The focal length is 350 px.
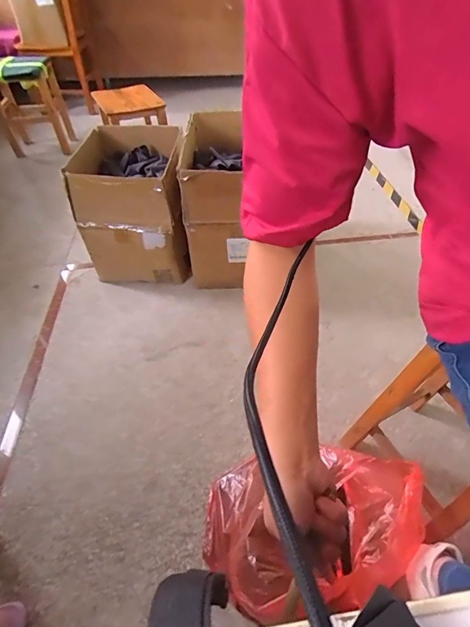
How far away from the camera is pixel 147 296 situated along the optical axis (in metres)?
1.341

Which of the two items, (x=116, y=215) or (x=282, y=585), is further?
(x=116, y=215)

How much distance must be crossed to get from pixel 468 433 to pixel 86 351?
1.161 meters

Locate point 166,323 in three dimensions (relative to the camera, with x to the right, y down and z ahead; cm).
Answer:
(-24.2, 3.1, 124.2)

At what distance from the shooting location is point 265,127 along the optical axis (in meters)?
0.260

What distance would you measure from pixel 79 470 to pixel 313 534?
768mm

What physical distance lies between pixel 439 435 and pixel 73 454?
97.9 cm

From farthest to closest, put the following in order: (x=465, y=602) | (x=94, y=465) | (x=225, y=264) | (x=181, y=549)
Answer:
1. (x=225, y=264)
2. (x=94, y=465)
3. (x=181, y=549)
4. (x=465, y=602)

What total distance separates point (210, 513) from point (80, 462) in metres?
0.369

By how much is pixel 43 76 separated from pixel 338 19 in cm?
243.8

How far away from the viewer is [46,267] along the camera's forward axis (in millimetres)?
1375

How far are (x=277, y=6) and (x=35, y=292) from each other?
4.734 ft

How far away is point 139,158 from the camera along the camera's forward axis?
1.329 meters

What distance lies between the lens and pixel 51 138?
86.24 inches

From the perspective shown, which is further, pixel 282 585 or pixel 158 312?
pixel 158 312

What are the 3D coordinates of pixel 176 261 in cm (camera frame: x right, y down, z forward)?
(-21.3, -19.3, 127.0)

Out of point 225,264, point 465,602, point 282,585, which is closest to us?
point 465,602

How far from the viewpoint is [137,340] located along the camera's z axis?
1.199m

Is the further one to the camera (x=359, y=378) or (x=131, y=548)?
(x=359, y=378)

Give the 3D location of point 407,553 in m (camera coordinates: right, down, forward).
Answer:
(0.309, 0.427, 0.631)

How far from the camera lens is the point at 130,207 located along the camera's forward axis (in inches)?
44.03

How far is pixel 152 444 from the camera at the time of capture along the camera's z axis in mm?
965

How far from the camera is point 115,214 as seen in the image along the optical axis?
113.1 centimetres
